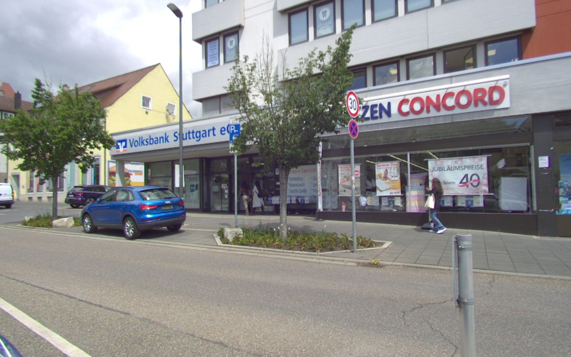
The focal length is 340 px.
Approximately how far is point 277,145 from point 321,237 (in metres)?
3.26

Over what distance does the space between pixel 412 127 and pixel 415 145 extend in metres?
0.61

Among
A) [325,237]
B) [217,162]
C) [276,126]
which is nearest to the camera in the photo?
[276,126]

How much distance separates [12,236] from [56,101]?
555 cm

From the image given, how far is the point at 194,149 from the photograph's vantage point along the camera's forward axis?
16462 mm

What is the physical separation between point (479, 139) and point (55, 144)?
15.1 metres

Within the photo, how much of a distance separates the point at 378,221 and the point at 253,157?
8.12 meters

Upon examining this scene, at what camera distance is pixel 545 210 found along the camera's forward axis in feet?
32.5

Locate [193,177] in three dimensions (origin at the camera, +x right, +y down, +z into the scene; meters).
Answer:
(-5.34, -0.07, 19.64)

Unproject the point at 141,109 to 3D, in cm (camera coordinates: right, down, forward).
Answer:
(-1319, -609, 3087)

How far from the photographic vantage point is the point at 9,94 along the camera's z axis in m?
52.8

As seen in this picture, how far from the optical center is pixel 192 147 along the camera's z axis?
16.6 meters

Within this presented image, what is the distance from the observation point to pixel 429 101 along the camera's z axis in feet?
36.9

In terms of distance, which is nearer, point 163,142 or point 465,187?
point 465,187

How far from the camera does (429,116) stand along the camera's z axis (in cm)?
1129

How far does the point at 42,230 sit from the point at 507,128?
1728cm

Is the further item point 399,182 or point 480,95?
point 399,182

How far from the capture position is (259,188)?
1640cm

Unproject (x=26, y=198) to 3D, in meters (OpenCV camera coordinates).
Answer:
(-25.92, 1.93, 33.59)

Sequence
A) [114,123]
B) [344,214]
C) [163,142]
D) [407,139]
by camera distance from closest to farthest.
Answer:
1. [407,139]
2. [344,214]
3. [163,142]
4. [114,123]

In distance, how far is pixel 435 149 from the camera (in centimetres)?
1140

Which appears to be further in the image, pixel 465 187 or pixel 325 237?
pixel 465 187

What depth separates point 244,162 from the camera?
2053 centimetres
